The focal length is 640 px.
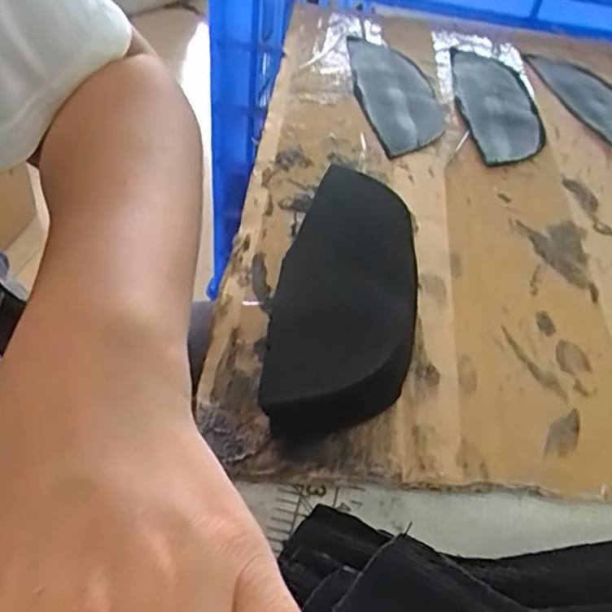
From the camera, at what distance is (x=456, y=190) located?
31.7 cm

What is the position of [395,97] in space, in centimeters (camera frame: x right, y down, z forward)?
(5.2, -12.1, 37.2)

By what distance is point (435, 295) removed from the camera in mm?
256

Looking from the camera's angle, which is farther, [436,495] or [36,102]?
[36,102]

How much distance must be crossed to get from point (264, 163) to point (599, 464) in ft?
0.65

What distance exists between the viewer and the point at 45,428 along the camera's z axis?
0.513ft

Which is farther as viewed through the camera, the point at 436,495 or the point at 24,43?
the point at 24,43

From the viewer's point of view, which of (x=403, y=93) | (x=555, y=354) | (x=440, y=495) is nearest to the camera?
(x=440, y=495)

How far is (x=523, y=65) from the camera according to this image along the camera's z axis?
43.1 centimetres

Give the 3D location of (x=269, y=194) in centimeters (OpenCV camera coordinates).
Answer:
(-1.7, -5.1, 29.5)

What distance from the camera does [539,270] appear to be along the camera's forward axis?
0.27 metres

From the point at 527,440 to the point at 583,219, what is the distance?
0.14 metres

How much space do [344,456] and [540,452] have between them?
0.209 ft

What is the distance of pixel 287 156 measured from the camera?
0.32 m

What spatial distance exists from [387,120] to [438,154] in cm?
3.9

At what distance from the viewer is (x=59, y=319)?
0.580ft

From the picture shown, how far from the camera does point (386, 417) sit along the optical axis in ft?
0.69

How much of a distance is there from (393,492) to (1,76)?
0.22m

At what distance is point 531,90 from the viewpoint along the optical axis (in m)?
0.41

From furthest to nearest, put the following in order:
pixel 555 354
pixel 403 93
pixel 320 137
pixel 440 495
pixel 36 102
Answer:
1. pixel 403 93
2. pixel 320 137
3. pixel 36 102
4. pixel 555 354
5. pixel 440 495

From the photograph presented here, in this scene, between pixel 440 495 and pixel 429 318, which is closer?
pixel 440 495

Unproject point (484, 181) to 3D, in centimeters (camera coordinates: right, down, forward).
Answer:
(8.9, -6.2, 32.1)

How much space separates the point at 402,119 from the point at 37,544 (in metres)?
0.29
